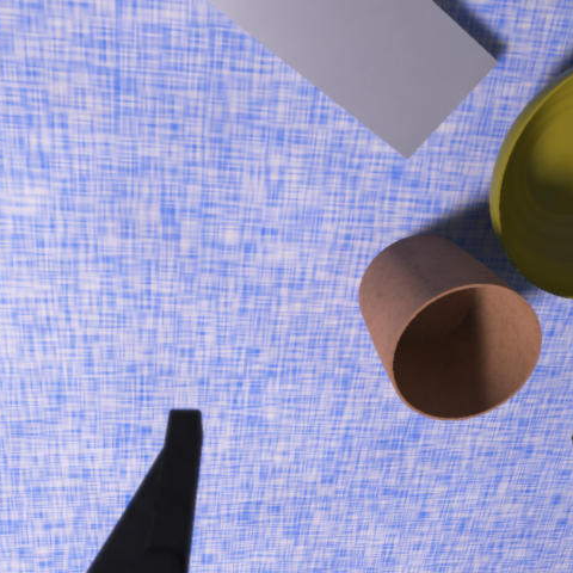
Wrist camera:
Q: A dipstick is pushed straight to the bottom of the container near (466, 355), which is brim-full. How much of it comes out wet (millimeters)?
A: 54
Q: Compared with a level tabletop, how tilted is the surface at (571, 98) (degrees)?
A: 30
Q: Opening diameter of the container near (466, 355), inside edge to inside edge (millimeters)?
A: 58
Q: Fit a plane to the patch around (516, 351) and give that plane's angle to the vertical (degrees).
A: 2
